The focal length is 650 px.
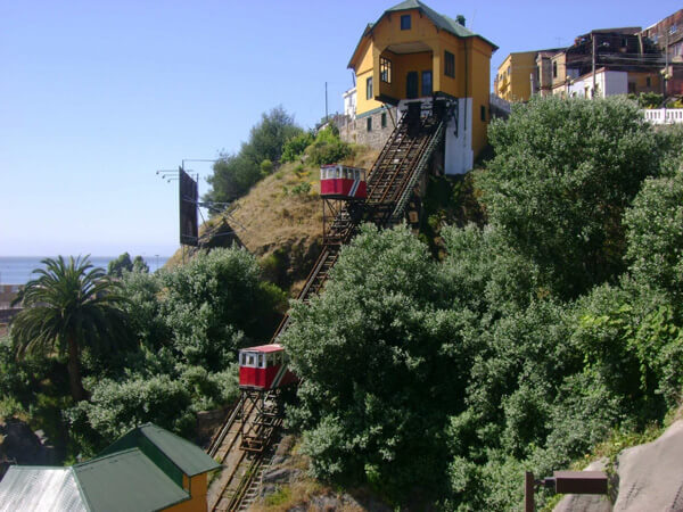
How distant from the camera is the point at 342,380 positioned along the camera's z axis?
26094mm

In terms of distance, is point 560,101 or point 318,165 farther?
point 318,165

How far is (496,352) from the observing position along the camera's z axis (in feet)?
79.7

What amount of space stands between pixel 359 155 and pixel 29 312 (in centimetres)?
2427

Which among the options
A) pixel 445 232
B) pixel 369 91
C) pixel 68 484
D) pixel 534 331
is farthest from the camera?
pixel 369 91

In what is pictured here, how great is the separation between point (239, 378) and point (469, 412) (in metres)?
11.0

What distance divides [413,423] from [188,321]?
14289mm

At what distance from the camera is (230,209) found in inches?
1903

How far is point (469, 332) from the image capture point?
24734 mm

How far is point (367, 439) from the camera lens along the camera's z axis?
24.0 meters

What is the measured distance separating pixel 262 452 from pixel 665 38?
179 feet

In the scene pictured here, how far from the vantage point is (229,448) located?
2797 centimetres

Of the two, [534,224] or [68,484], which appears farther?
[534,224]

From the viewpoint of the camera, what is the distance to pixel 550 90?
5744 centimetres

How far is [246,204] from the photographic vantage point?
1859 inches

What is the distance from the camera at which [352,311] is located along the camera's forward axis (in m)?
25.8

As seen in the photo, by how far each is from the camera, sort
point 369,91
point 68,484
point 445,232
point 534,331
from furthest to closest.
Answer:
point 369,91
point 445,232
point 534,331
point 68,484

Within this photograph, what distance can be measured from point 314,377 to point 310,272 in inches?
500

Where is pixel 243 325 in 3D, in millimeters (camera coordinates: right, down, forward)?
(-5425, 3857, 35688)

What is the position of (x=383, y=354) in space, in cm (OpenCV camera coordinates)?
(165, 391, 2572)

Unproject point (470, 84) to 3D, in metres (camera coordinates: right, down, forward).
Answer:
(8.60, -11.41, 43.12)

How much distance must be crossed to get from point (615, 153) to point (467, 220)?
14.1m
